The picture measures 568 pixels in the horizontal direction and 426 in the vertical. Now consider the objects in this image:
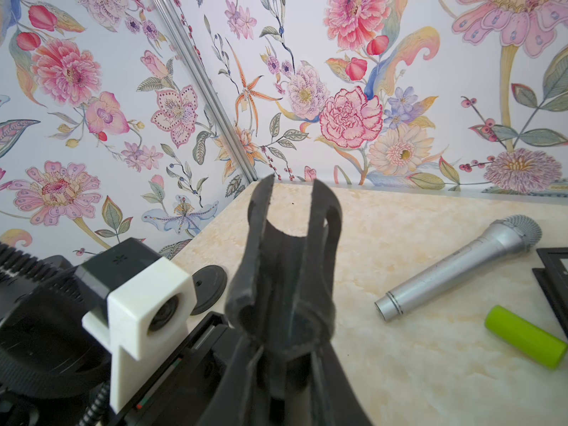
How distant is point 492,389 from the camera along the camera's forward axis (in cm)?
25.6

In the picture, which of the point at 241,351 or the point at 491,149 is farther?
the point at 491,149

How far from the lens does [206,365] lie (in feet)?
0.504

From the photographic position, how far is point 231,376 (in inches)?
2.70

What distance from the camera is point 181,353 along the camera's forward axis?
15.7 centimetres

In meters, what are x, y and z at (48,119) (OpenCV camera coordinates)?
(-0.527, -0.195, 0.523)

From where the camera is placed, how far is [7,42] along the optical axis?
0.464 m

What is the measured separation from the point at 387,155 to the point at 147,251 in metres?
0.524

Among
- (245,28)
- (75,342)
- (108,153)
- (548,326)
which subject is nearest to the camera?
(75,342)

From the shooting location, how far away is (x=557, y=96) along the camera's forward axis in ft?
1.069

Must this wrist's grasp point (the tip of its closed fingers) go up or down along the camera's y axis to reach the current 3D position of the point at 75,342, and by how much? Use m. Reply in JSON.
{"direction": "down", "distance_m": 0.027}

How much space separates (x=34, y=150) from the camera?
0.515 meters

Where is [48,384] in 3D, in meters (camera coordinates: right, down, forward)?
(-0.129, 0.087, 0.133)

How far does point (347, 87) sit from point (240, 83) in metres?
0.320

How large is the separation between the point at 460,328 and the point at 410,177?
0.314 metres

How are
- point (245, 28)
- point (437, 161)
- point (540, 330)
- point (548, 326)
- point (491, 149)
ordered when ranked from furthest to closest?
point (245, 28) > point (437, 161) > point (491, 149) > point (548, 326) > point (540, 330)

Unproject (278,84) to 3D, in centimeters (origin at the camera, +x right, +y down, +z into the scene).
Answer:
(-1.3, -30.0, 58.6)

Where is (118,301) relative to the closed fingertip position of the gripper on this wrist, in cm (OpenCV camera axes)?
(-6.8, -1.3, 0.2)

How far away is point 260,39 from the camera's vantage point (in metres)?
0.539

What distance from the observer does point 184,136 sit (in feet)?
2.394

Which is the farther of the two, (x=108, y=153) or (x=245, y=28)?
(x=108, y=153)

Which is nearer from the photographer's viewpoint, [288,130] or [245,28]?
[245,28]

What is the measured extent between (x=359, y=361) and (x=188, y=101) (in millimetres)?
755

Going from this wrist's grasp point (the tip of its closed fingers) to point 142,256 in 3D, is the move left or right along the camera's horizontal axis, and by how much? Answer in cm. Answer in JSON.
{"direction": "left", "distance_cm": 7.0}

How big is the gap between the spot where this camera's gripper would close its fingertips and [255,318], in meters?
0.033

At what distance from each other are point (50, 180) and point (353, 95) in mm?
699

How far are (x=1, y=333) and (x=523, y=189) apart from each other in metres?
0.645
